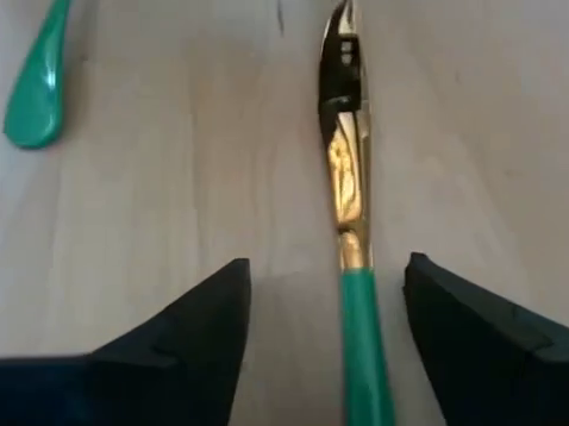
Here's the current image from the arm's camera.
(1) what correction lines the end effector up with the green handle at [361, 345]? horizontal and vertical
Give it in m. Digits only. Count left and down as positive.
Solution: [-0.007, +0.008]
